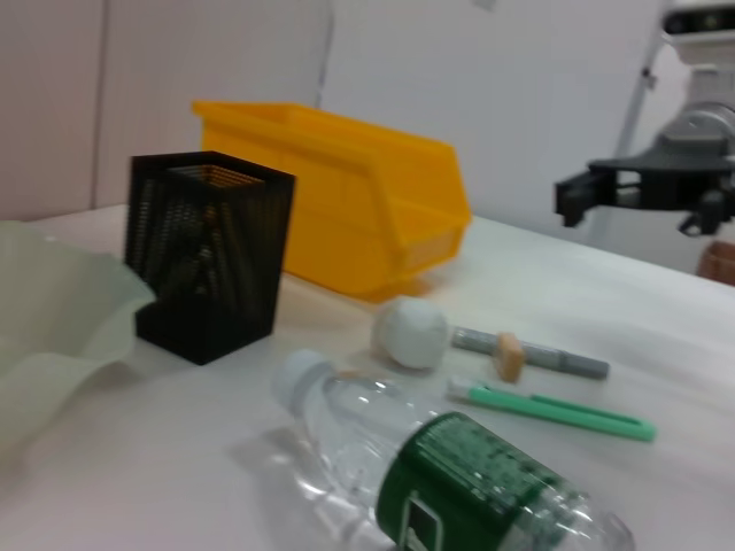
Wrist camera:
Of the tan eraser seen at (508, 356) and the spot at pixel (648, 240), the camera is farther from the spot at pixel (648, 240).
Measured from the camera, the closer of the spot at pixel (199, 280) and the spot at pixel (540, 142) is the spot at pixel (199, 280).
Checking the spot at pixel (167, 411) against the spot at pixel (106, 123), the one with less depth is the spot at pixel (167, 411).
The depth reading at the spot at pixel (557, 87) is 88 cm.
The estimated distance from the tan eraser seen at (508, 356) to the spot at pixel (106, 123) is 42 cm.
